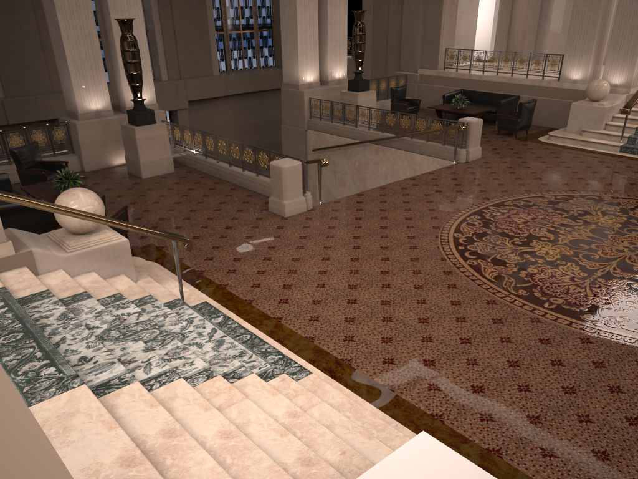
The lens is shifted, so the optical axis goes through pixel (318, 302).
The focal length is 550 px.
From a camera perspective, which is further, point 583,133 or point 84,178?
point 583,133

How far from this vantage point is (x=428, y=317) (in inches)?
233

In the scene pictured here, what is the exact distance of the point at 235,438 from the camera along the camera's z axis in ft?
10.9

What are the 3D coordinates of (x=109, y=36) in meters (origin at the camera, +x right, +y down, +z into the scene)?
(-4.26, -5.42, 11.19)

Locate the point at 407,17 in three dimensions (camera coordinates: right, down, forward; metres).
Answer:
(2.71, -8.70, 16.76)

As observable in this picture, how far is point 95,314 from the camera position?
184 inches

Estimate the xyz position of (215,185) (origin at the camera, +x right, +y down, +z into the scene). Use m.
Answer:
(-1.95, -2.20, 10.32)

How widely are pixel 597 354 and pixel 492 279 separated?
1.75 m

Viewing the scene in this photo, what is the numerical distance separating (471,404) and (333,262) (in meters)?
3.11

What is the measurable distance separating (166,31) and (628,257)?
16673 mm

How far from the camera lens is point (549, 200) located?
30.4ft

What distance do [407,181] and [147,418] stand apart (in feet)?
26.5

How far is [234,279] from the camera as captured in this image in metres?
6.82

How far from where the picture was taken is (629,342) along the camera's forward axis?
214 inches

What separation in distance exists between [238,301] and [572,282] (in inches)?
157

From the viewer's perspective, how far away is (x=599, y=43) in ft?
43.3

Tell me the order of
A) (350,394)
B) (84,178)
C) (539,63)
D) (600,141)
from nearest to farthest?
1. (350,394)
2. (84,178)
3. (600,141)
4. (539,63)

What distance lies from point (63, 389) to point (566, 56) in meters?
14.5

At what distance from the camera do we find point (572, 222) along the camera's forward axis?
832 cm

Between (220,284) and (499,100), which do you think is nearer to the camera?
(220,284)

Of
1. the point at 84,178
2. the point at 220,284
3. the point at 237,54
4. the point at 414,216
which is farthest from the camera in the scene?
the point at 237,54

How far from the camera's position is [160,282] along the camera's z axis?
642 centimetres

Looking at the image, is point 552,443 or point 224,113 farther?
point 224,113
